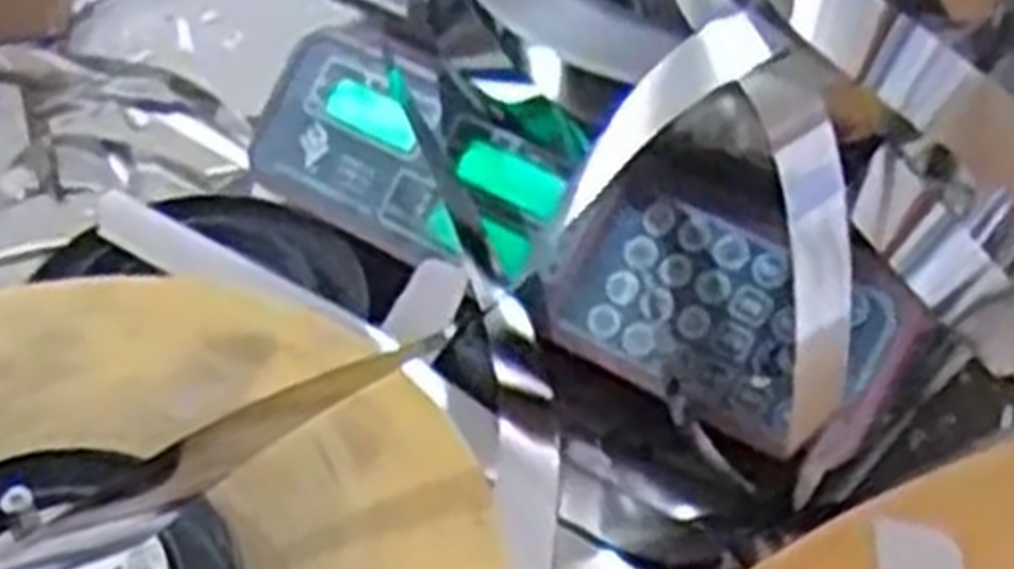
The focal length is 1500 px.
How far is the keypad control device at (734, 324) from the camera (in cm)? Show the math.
Opposite edges: (575, 225), (889, 390)
True span ~ 15.0 cm
Span in pixels = sqrt((889 - 575)**2 + (390 - 225)**2) = 355 px
Depth = focal length * true span / span in pixels = 1500 * 15.0 / 355 = 63.4 cm
